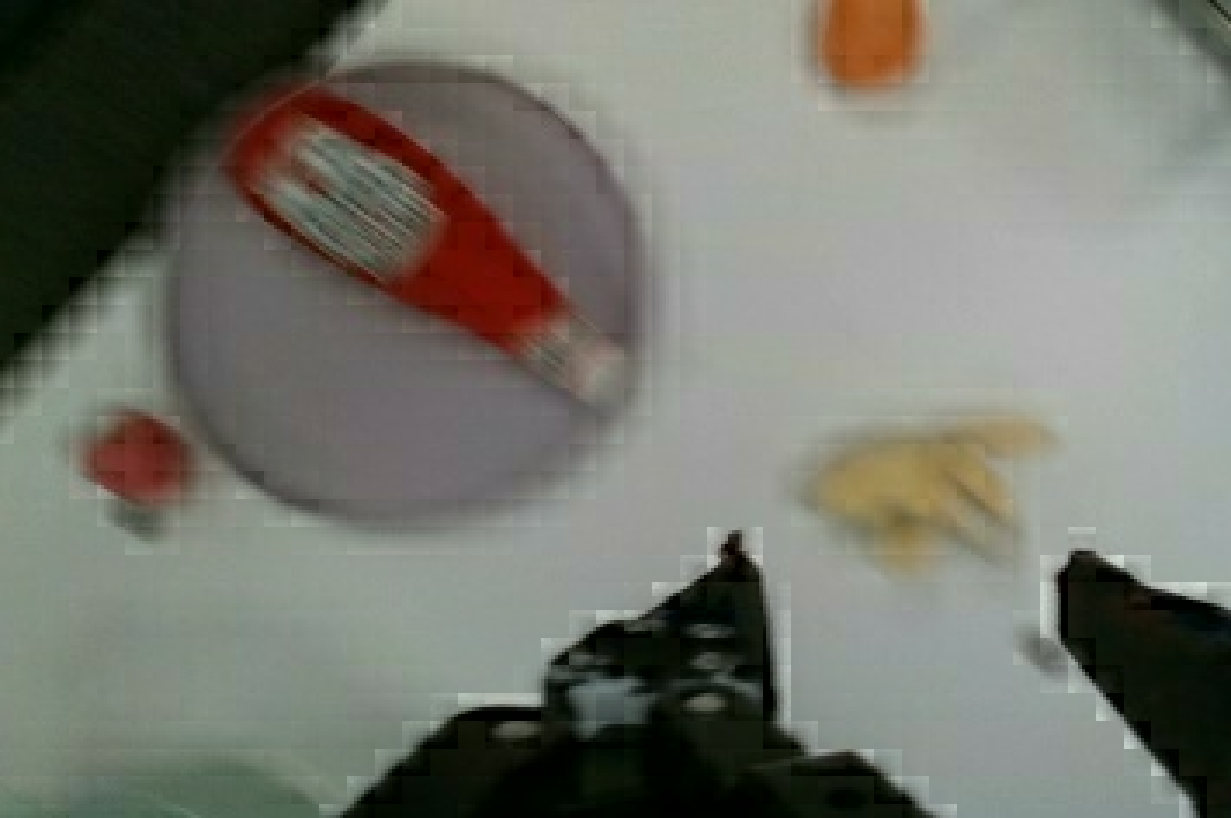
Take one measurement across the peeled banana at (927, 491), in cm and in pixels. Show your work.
Actual size ≈ 7.7 cm
Endpoints: (922, 428), (934, 567)
Size in the image = √((934 − 922)² + (567 − 428)²) = 140 px
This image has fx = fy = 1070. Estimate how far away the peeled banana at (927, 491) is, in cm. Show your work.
Distance = focal length × actual size / size in the image = 1070 × 7.7 / 140 = 58.9 cm
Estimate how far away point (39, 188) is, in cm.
133.4
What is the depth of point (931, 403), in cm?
59.6
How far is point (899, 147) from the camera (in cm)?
59.9
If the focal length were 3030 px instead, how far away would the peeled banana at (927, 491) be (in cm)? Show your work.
Distance = focal length × actual size / size in the image = 3030 × 7.7 / 140 = 166.7 cm
